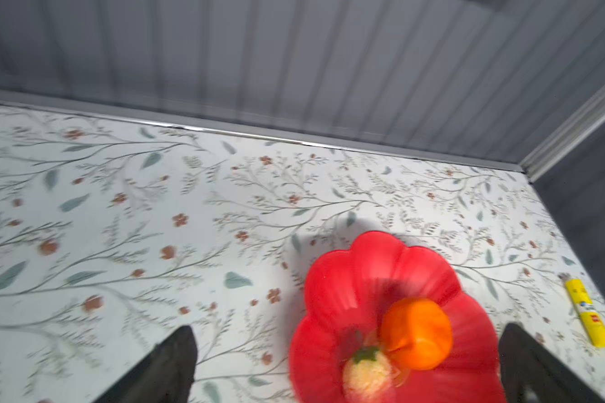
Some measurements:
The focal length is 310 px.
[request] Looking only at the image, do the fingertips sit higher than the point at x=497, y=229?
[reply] no
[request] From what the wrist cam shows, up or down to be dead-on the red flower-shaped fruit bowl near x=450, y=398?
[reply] down
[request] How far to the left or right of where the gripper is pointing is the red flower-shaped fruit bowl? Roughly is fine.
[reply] right 5 inches
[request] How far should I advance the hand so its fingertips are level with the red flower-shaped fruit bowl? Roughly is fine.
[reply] roughly 5 inches
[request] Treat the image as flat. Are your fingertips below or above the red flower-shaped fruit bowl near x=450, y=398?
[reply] above
